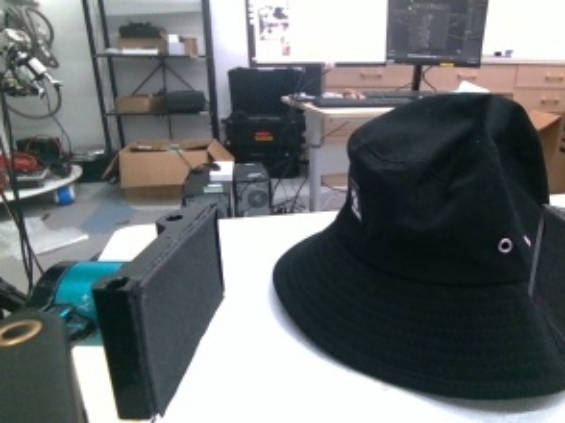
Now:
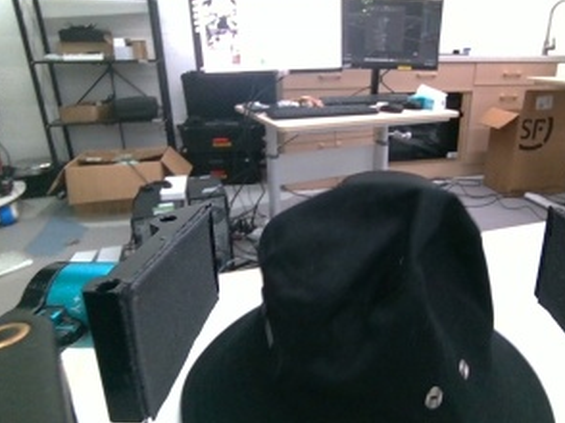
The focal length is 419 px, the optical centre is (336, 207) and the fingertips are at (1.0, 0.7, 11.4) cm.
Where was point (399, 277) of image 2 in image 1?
[477, 150]
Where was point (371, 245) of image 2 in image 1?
[449, 136]
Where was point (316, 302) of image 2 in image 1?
[404, 171]
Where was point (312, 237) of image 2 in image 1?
[397, 133]
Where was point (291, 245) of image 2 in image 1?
[379, 138]
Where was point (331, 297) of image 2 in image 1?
[417, 167]
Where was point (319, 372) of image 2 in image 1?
[408, 224]
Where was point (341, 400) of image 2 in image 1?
[425, 247]
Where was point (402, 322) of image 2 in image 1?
[481, 181]
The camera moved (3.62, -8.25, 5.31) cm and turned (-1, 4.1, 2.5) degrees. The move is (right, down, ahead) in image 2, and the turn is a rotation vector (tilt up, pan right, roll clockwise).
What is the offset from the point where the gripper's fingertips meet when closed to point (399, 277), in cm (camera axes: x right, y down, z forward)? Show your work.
Same point in image 1: (477, 150)
Lens distortion: small
Without the rotation = (477, 150) rotated by (1, -4.1, -2.5) degrees = (442, 138)
Disparity in y = 138 - 277 = -139 px
Pixels from centre = 138 - 207 = -69 px
Depth = (focal length * move down - pixels from centre * move ahead) / disparity = (419 * (-8.25) - (-69) * 5.31) / (-139) = (-3456.75 - (-366.39)) / (-139) = -3090.36 / (-139) = 22.2 cm
Right of the camera = (x - centre x) * depth / focal length = (399 - 336) * 22.2 / 419 = 3.3 cm
Down from the camera = (y - centre y) * depth / focal length = (277 - 207) * 22.2 / 419 = 3.7 cm
From the fingertips = (right, down, depth) - fingertips = (3.3, 3.7, 22.2) - (1.0, 0.7, 11.4) = (2.3, 3.0, 10.8) cm
Between the fingers? no
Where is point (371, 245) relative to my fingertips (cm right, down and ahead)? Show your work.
Same point in image 1: (449, 136)
Lens distortion: small
Without the rotation = (449, 136) rotated by (1, -4.1, -2.5) degrees = (414, 126)
Disparity in y = 126 - 245 = -119 px
Pixels from centre = 126 - 207 = -81 px
Depth = (focal length * move down - pixels from centre * move ahead) / disparity = (419 * (-8.25) - (-81) * 5.31) / (-119) = (-3456.75 - (-430.11)) / (-119) = -3026.64 / (-119) = 25.4 cm
Right of the camera = (x - centre x) * depth / focal length = (371 - 336) * 25.4 / 419 = 2.1 cm
Down from the camera = (y - centre y) * depth / focal length = (245 - 207) * 25.4 / 419 = 2.3 cm
From the fingertips = (right, down, depth) - fingertips = (2.1, 2.3, 25.4) - (1.0, 0.7, 11.4) = (1.1, 1.6, 14.0) cm
Between the fingers? no
